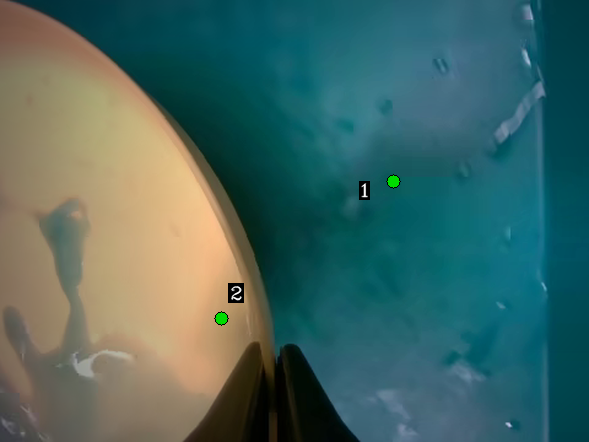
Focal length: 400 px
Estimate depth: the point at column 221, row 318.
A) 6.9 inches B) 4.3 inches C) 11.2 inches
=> B
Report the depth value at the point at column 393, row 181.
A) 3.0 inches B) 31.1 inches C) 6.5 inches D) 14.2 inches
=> C
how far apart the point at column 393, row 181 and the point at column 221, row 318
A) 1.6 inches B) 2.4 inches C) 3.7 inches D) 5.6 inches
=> C
